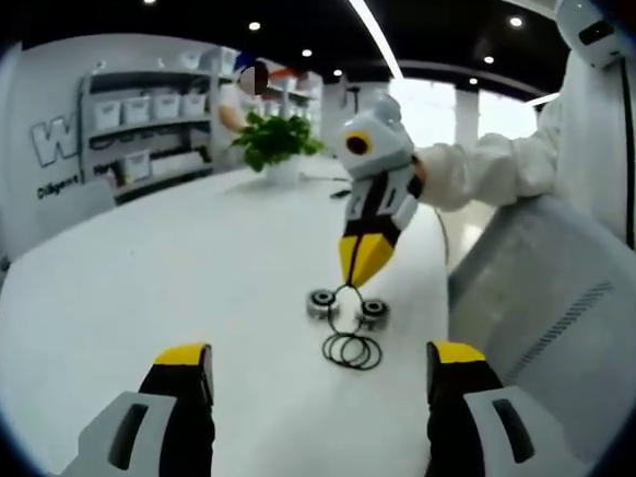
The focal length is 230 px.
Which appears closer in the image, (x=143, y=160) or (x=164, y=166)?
(x=143, y=160)

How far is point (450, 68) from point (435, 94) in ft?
2.804

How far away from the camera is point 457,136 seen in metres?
4.075

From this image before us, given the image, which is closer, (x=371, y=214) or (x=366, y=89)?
(x=371, y=214)

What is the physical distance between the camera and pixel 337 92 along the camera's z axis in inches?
179.96

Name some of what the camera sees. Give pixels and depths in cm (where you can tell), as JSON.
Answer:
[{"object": "rings", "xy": [352, 350]}, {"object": "wheels", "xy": [321, 304], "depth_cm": 26.6}]

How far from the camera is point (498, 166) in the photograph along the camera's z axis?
0.230m

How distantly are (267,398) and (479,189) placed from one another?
0.343m

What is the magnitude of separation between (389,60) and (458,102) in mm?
1899

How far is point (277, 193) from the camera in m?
0.807

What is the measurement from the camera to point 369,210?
22.5cm

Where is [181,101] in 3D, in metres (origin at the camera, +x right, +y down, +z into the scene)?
(-1.332, -1.348, 1.705)

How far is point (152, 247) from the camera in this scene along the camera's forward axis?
1.361ft

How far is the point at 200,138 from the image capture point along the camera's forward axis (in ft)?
8.196

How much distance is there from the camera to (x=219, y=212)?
2.026 feet

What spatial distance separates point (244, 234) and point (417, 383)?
423 mm

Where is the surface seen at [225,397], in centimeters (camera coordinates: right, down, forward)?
(-8.3, 14.3, 16.1)

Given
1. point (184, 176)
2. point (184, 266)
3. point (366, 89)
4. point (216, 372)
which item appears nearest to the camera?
point (216, 372)
